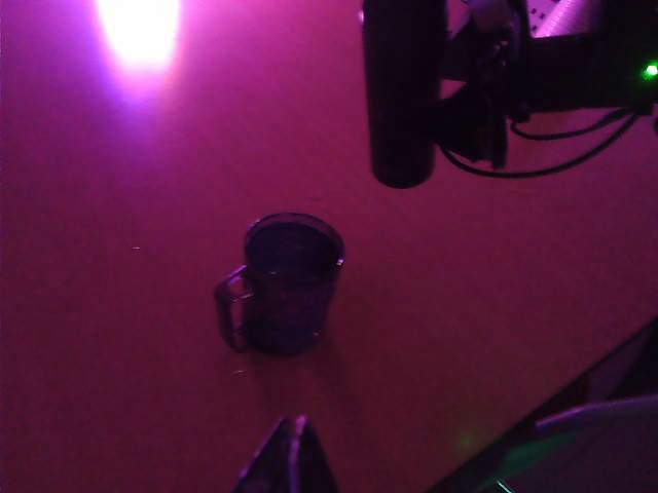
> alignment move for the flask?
Just 0.059 metres right and 0.007 metres up.
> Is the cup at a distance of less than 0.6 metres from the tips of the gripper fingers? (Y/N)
Y
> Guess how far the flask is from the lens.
It's 0.372 metres away.
